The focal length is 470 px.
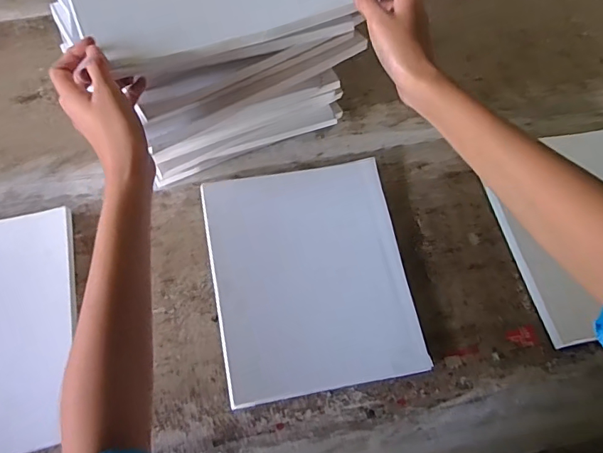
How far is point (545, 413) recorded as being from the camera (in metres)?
0.509

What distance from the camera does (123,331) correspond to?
337 mm

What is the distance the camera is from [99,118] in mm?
358

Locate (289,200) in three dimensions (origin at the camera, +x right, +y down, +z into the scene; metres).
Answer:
(-0.016, -0.034, 0.612)

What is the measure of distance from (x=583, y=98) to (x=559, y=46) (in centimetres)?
10.4

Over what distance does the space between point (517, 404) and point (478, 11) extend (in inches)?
24.54

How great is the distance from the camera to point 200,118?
49.9 cm

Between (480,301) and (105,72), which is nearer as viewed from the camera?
(105,72)

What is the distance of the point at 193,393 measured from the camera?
0.503 m

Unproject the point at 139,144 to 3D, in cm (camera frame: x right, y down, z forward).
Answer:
(-12.8, -6.4, 36.7)

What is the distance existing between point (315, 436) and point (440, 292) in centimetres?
22.2

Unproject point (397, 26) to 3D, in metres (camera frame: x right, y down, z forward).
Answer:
(0.078, -0.163, 0.388)

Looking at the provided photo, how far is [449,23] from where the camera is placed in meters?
0.778

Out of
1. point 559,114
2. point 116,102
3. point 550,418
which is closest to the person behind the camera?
point 116,102

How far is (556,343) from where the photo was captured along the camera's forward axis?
21.56 inches

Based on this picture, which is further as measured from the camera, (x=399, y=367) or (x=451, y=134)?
(x=399, y=367)

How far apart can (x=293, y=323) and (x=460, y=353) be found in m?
0.193

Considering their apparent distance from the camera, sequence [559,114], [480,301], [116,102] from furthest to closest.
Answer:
[559,114], [480,301], [116,102]

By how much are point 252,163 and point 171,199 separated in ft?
0.387

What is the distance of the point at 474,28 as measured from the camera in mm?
779

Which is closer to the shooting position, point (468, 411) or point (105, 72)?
point (105, 72)

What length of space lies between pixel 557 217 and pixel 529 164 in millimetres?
44

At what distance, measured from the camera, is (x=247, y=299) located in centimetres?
54.0
